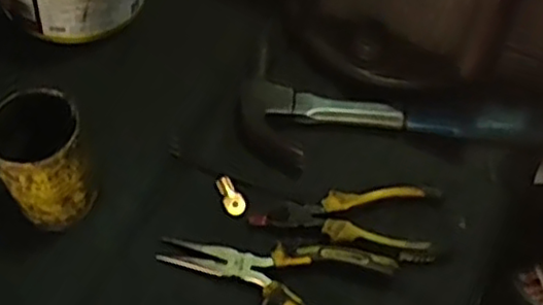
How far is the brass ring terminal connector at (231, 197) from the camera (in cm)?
63.8
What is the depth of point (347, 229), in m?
0.601
